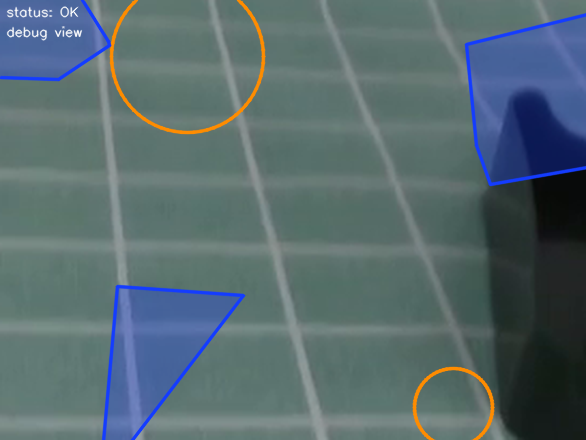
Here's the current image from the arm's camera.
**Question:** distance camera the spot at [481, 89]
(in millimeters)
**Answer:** 543

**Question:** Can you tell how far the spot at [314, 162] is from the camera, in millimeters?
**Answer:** 474

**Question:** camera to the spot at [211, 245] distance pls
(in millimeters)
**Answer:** 419

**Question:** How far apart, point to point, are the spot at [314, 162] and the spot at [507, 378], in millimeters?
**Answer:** 137

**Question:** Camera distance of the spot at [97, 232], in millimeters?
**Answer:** 418

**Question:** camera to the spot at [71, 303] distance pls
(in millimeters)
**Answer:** 384

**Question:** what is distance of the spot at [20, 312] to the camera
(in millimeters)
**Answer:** 377

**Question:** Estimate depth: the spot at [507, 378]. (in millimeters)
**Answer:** 365

